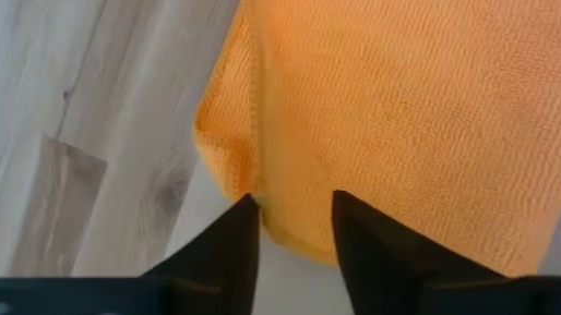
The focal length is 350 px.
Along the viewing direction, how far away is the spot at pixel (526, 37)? about 5.5 inches
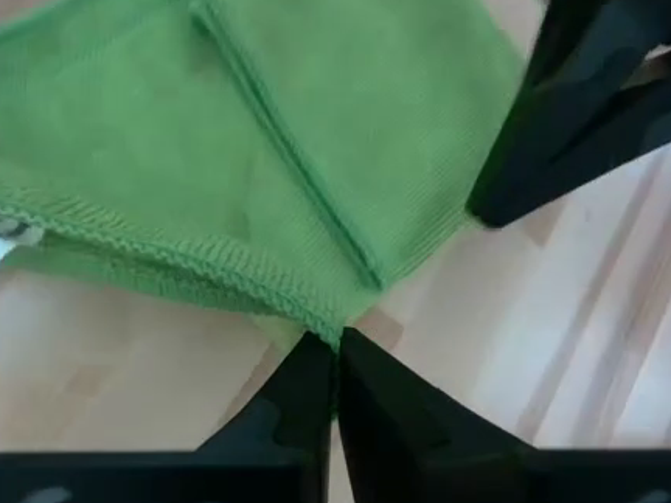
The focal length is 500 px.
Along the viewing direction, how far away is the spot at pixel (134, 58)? about 6.9 inches
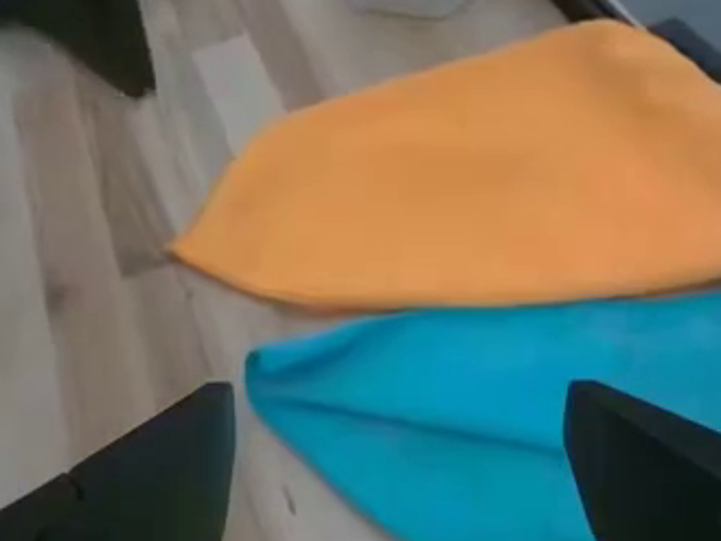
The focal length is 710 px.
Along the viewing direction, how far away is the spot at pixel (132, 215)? about 17.0 inches
